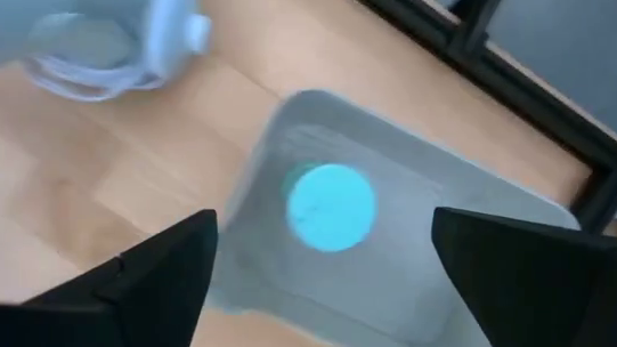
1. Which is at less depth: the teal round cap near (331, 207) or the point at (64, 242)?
teal round cap near (331, 207)
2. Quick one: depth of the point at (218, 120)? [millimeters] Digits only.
278
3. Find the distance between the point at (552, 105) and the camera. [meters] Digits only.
0.284
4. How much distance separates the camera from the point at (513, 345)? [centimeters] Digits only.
7.8
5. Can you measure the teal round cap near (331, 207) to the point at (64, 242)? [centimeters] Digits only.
21.3
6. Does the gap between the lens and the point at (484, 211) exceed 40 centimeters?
no
